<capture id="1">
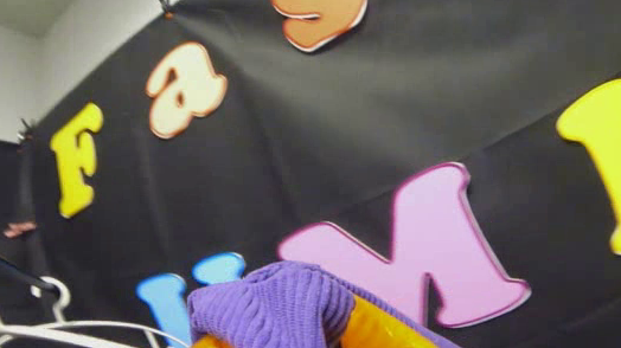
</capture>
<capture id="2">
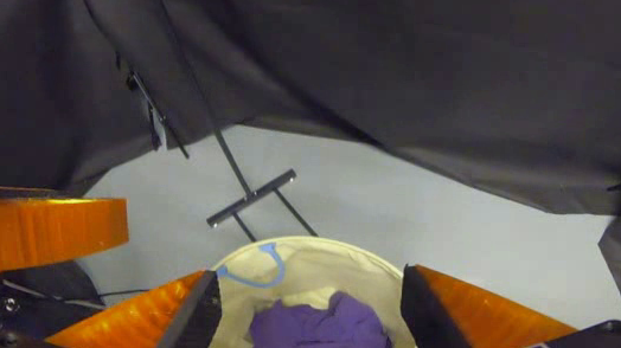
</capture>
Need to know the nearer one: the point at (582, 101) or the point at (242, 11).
the point at (582, 101)

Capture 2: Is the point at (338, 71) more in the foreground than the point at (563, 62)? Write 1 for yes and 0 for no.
0

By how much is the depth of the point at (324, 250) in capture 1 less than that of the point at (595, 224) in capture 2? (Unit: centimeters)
12.3 centimetres

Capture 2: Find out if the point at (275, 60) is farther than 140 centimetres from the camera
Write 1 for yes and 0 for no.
0

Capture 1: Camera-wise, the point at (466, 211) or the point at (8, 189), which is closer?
the point at (466, 211)

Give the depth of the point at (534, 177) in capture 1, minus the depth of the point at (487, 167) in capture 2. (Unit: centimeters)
-34.7 centimetres

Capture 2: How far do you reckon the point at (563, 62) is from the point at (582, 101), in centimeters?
10.9 centimetres

